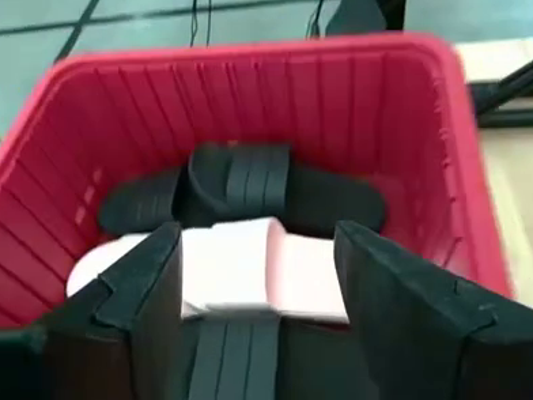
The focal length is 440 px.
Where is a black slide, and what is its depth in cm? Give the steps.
Position in the image: (238, 182)
Endpoints: (117, 188), (377, 192)
Size in the image = sqrt((377 - 117)^2 + (192 - 188)^2) = 260 px
True size: about 32.8 cm
Distance = focal length * true size / size in the image = 440 * 32.8 / 260 = 55.5 cm
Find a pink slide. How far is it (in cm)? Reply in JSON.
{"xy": [257, 268], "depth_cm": 43.0}
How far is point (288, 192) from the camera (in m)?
0.51
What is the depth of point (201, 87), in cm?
51.8
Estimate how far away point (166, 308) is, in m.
0.08
